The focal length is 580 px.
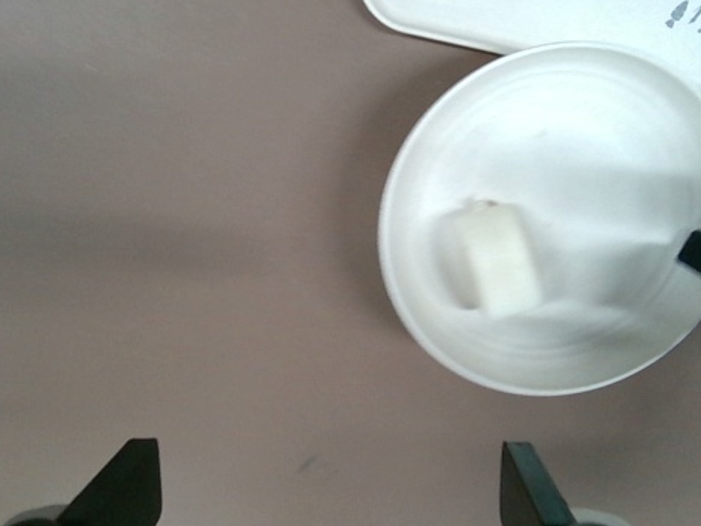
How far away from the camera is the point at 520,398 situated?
42.5 cm

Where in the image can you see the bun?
(489, 260)

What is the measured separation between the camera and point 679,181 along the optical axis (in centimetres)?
35.6

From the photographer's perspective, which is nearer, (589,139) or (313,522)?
(589,139)

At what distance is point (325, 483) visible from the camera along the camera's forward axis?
1.481 ft

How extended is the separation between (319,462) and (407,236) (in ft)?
0.636

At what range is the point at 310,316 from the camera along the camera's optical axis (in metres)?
0.405

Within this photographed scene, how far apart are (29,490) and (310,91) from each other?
1.239 feet

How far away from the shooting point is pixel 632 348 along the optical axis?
39.0 centimetres

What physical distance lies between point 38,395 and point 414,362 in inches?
10.91

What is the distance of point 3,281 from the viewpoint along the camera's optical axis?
40.1 centimetres

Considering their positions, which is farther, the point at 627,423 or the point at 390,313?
the point at 627,423

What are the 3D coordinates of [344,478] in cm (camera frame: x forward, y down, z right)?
(45.0, 16.7, -0.4)

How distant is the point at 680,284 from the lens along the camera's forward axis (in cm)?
37.2

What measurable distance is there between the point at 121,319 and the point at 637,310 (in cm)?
35.7

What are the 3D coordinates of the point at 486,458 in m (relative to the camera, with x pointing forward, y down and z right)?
(0.442, 0.149, 0.104)

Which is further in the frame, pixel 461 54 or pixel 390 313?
pixel 390 313

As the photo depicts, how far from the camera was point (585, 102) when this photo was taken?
349mm
